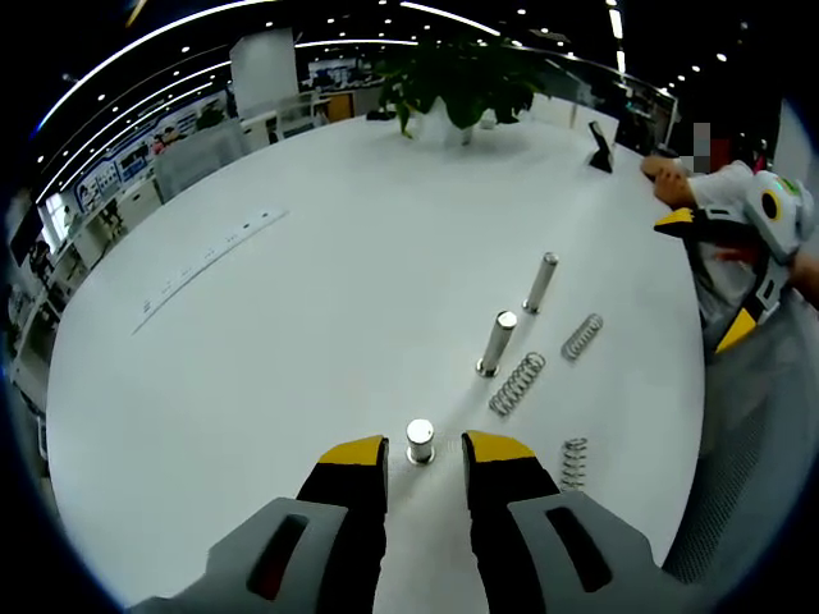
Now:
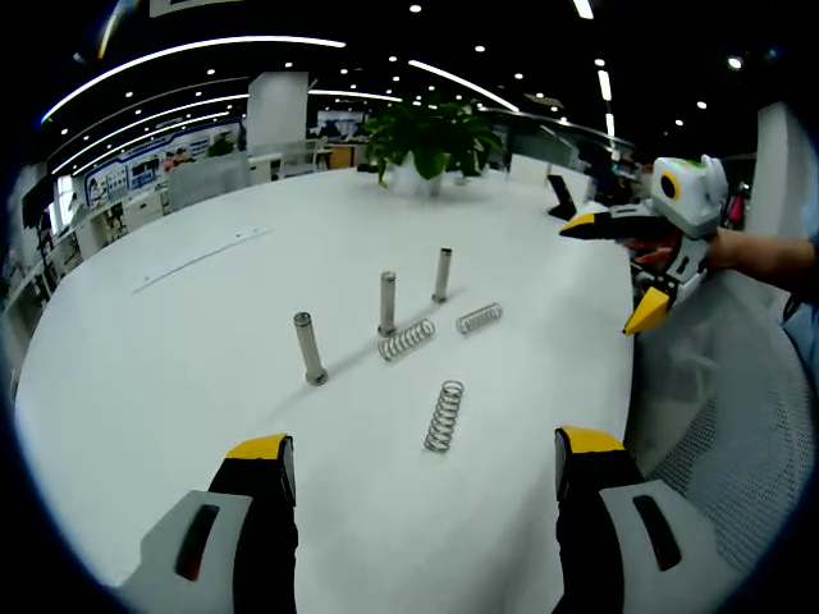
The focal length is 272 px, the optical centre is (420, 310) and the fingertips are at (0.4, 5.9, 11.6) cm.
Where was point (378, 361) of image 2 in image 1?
[490, 417]
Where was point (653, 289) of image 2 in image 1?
[744, 311]
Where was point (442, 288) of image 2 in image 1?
[537, 298]
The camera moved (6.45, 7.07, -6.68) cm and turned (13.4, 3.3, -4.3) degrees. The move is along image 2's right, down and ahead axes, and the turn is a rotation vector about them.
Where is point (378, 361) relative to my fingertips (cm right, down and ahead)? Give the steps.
Match in image 1: (490, 417)
Lens distortion: small
Without the rotation = (490, 417) rotated by (-13.4, -3.3, 4.3) degrees = (470, 503)
Parallax in y = 503 - 361 = 142 px
Pixels from centre = 503 - 310 = 193 px
Depth = (focal length · move down - pixels from centre · move ahead) / parallax = (272 · 7.07 - 193 · (-6.68)) / 142 = (1923.04 - (-1289.24)) / 142 = 3212.28 / 142 = 22.6 cm
Right of the camera = (x - centre x) · depth / focal length = (378 - 420) · 22.6 / 272 = -3.5 cm
Down from the camera = (y - centre y) · depth / focal length = (361 - 310) · 22.6 / 272 = 4.2 cm
From the fingertips = (right, down, depth) - fingertips = (-3.5, 4.2, 22.6) - (0.4, 5.9, 11.6) = (-3.9, -1.7, 11.0) cm
Between the fingers? no
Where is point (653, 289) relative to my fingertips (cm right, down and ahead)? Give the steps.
Match in image 1: (744, 311)
Lens distortion: too large to triangulate
Estimated depth ≈ 16.5 cm
Right of the camera ≈ 19.6 cm
Down from the camera ≈ -1.7 cm
From the fingertips = (right, down, depth) - fingertips = (19.6, -1.7, 16.5) - (0.4, 5.9, 11.6) = (19.2, -7.6, 4.9) cm
Between the fingers? no
